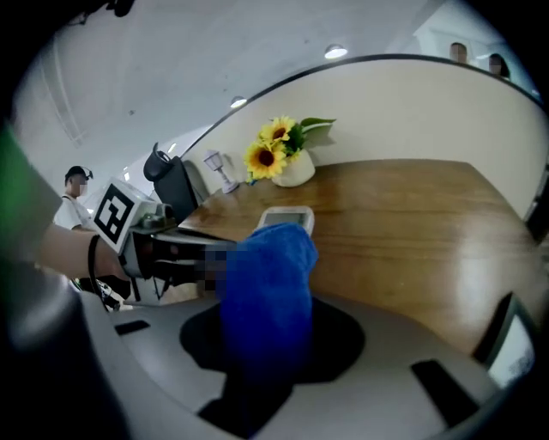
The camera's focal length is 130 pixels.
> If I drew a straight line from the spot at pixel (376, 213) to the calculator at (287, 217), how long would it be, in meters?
0.140
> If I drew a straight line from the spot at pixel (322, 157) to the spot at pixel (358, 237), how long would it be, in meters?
0.298
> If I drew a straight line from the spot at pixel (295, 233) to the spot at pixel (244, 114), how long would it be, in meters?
0.467
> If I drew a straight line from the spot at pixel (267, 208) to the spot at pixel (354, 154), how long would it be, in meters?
0.292
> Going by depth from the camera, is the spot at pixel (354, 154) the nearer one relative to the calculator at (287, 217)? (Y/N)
N.
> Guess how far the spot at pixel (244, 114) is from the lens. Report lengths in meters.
0.359
